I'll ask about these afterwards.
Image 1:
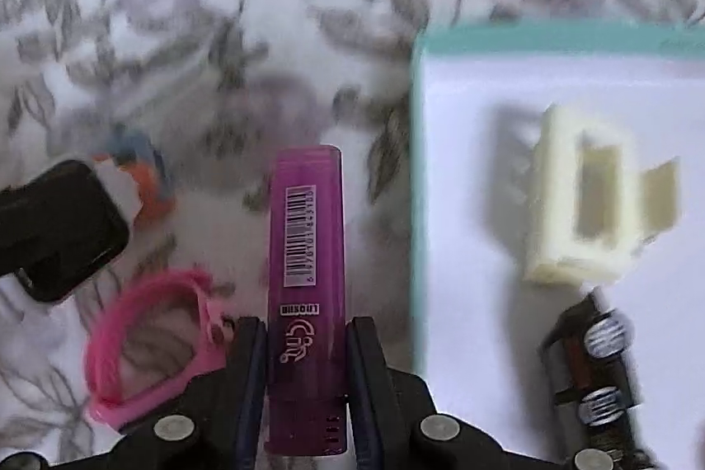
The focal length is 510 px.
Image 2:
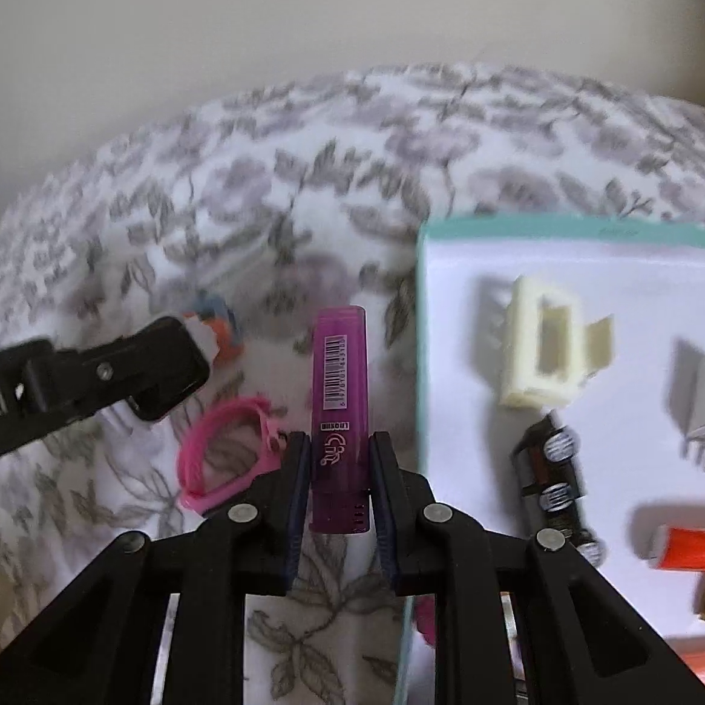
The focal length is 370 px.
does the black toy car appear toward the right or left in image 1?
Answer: right
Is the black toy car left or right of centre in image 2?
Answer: right
